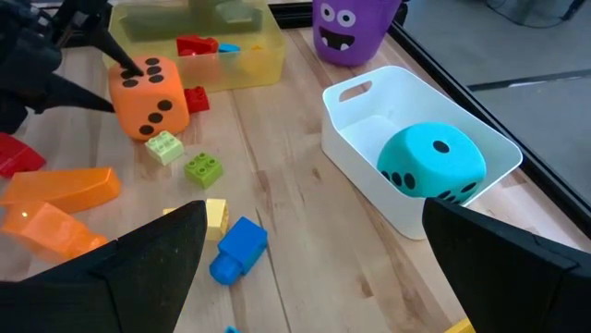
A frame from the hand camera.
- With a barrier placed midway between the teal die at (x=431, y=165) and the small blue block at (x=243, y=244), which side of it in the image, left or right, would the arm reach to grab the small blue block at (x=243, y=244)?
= left
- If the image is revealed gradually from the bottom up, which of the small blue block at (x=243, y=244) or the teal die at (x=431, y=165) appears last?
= the teal die
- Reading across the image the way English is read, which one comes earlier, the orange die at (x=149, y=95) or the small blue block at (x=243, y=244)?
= the orange die
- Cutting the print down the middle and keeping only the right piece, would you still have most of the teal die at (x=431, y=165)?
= yes
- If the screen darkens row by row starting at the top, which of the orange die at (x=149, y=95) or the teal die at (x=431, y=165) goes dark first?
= the orange die
